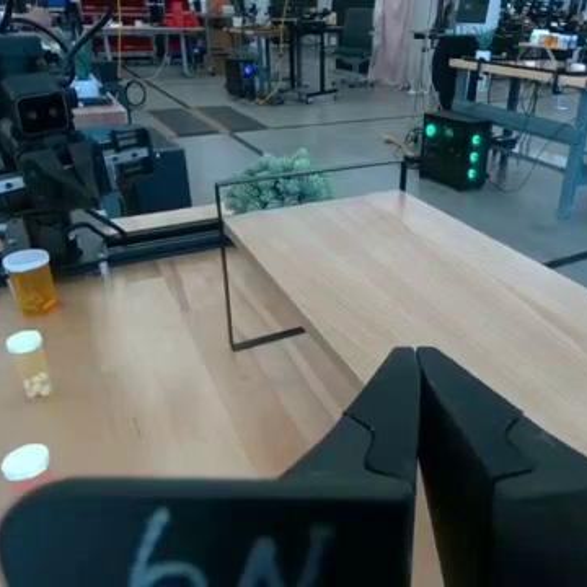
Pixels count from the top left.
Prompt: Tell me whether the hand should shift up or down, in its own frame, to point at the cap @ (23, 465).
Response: down

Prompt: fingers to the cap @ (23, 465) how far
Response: 33.9 cm

